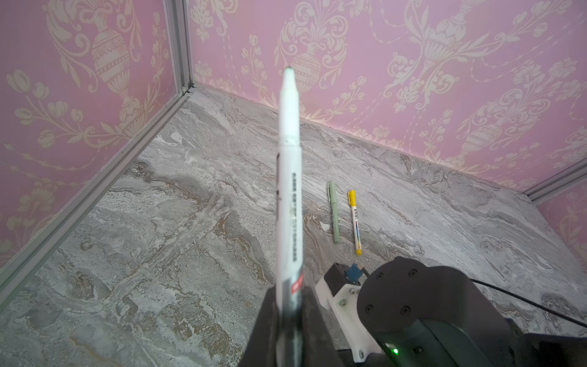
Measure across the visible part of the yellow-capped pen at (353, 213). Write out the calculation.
Real size ≈ 13.5 cm
Endpoints: (351, 190), (359, 254)
Size in the image = √((359 − 351)² + (254 − 190)²) = 64 px
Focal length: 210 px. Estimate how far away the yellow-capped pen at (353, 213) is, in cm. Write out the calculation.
Distance = focal length × real size / size in the image = 210 × 13.5 / 64 = 44.3 cm
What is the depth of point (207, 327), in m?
0.267
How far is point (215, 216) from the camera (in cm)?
36.1
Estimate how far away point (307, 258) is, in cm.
35.9
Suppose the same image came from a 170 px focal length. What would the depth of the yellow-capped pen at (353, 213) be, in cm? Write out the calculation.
Distance = focal length × real size / size in the image = 170 × 13.5 / 64 = 35.9 cm
